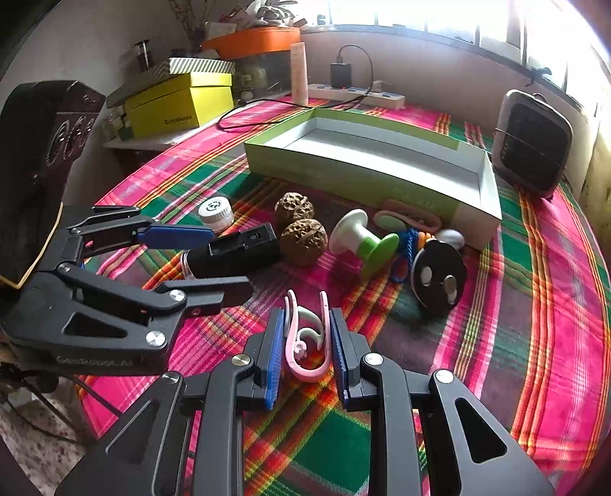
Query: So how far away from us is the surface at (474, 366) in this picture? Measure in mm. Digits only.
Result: 98
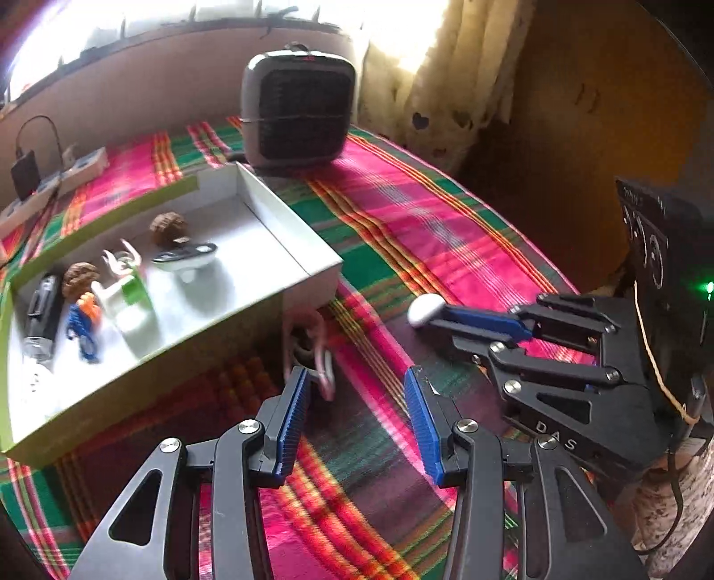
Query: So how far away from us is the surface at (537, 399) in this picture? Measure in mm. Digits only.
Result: 88
